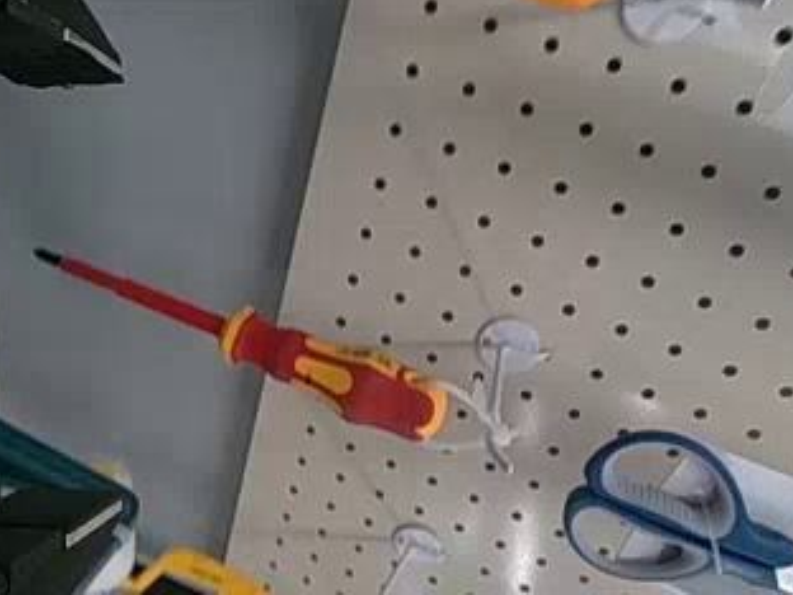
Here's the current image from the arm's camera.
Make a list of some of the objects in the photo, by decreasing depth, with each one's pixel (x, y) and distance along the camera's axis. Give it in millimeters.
1. white pegboard hook: [413, 542], 380 mm
2. white pegboard hook: [504, 347], 302 mm
3. orange handled tool: [364, 387], 223 mm

